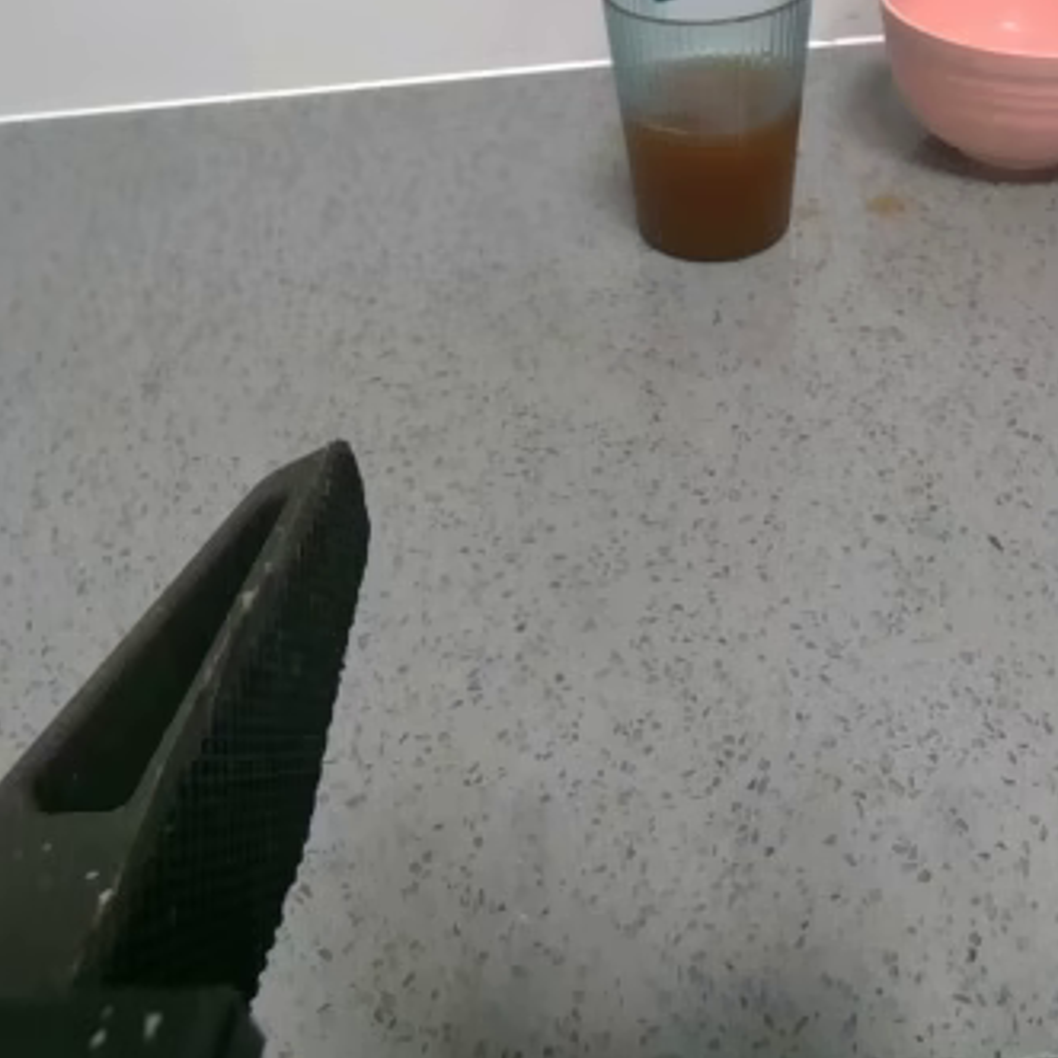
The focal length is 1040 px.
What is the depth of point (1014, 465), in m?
0.36
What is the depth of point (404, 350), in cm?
43.0
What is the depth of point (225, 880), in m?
0.08
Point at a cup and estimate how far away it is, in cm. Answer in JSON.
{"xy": [707, 100], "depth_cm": 40.2}
